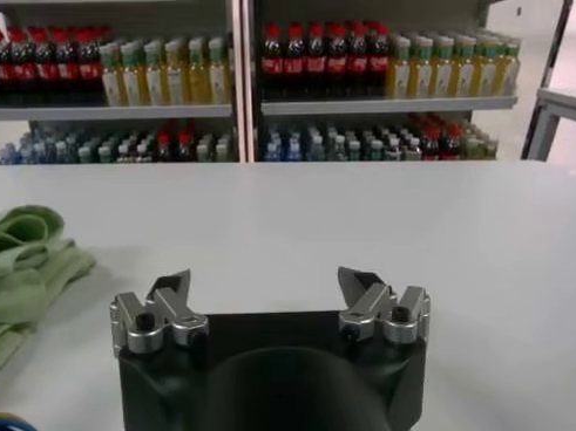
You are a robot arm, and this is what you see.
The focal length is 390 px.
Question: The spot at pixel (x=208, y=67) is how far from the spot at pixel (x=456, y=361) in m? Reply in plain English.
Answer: I get 1.28 meters.

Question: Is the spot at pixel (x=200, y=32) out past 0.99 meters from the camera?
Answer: yes

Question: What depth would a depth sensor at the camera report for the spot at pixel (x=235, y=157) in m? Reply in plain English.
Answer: That's 1.43 meters.

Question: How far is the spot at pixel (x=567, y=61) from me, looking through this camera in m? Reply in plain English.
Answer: Around 2.02 meters.

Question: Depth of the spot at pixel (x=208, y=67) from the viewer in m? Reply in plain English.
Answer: 1.33 meters from the camera.

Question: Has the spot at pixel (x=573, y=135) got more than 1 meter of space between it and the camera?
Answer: yes

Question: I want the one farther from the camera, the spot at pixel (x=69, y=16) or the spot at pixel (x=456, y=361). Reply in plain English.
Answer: That would be the spot at pixel (x=69, y=16).

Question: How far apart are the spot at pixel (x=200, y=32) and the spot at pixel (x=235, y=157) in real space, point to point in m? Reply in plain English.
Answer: I get 0.55 meters.

